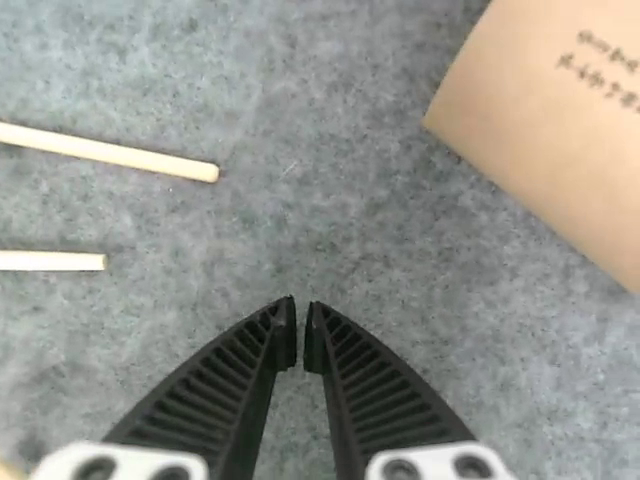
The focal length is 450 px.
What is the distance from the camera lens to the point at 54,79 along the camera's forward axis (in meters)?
0.14

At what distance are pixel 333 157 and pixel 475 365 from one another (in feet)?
0.25

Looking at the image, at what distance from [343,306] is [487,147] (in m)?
0.06

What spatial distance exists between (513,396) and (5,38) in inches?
7.51

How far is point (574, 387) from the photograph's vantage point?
0.14 meters

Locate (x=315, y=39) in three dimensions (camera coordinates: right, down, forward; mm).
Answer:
(-5, -63, 142)

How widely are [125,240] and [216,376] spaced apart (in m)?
0.06

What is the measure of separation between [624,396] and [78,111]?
18.9 centimetres

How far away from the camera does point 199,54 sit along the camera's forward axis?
0.14 m

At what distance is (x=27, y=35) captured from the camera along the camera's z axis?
0.14 m

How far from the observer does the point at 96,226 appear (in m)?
0.14

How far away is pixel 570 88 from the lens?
3.48 inches

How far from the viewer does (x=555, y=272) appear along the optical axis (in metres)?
0.14

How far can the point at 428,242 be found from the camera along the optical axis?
0.456 feet

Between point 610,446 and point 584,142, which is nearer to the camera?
point 584,142

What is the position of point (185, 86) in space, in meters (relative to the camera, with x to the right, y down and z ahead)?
(-0.045, -0.048, 0.140)

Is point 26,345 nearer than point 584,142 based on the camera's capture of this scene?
No

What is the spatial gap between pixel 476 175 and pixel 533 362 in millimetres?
60

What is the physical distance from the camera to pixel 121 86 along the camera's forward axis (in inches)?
5.48

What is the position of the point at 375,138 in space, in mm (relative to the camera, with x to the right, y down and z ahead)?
(14, -32, 141)
